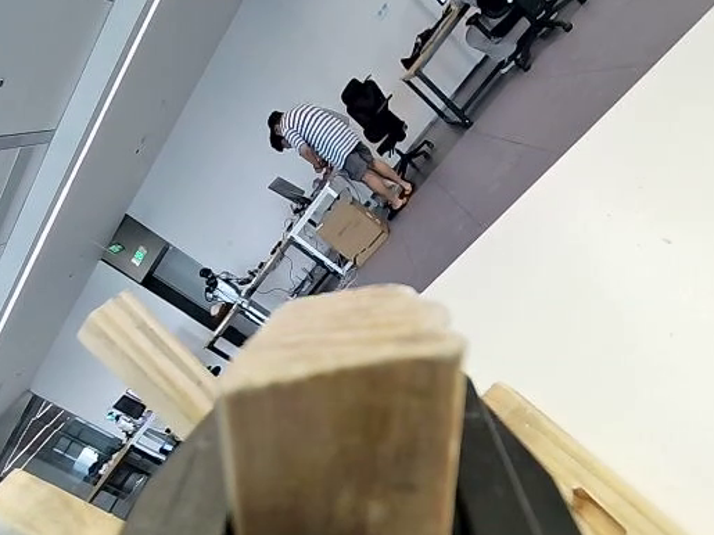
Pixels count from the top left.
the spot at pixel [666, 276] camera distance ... 24.5 centimetres.
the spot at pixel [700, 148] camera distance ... 27.8 centimetres.
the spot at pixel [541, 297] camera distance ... 32.8 centimetres.
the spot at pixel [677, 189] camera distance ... 27.5 centimetres.
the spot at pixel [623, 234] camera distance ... 29.1 centimetres.
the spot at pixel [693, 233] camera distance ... 24.5 centimetres.
